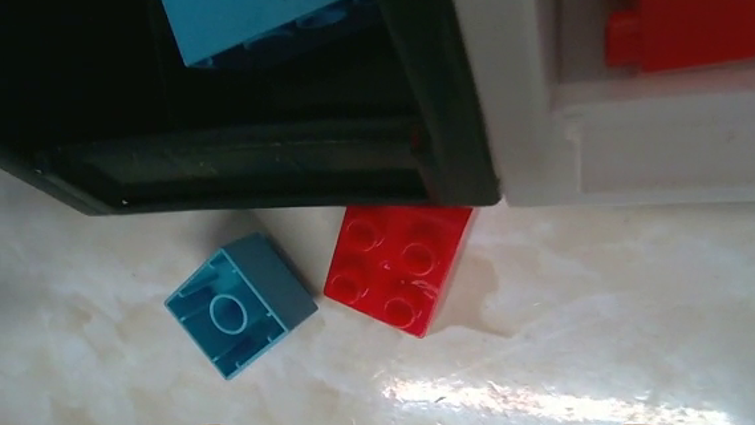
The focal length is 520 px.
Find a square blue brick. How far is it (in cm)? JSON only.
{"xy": [243, 300], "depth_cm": 15.6}
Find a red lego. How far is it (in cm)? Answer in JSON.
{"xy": [397, 251], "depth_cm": 13.8}
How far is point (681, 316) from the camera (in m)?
0.14
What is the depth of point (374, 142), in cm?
10.4
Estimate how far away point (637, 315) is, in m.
0.14
